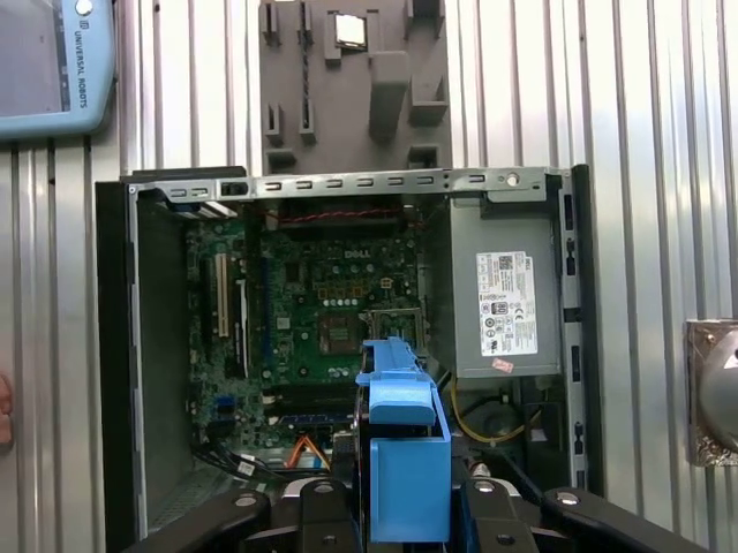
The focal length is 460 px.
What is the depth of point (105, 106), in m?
0.48
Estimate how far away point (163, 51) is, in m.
0.51
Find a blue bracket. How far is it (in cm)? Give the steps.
Location: (408, 467)
Endpoints: (370, 444), (450, 437)
Size in pixels = sqrt((450 - 370)^2 + (444 - 437)^2) = 80 px
True size ≈ 2.2 cm
Depth = focal length * true size / size in pixels = 460 * 2.2 / 80 = 12.7 cm
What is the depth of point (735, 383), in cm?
46.1
